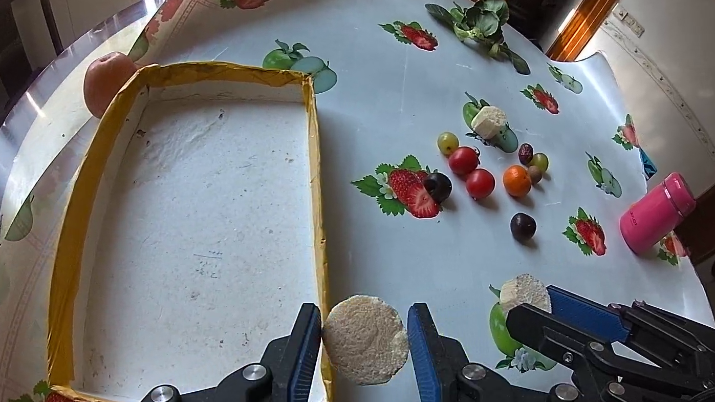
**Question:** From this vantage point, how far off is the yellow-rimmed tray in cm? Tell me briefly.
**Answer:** Around 22.3 centimeters.

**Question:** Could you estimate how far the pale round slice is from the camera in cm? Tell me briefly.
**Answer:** Approximately 11.8 centimeters.

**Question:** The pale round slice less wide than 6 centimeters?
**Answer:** yes

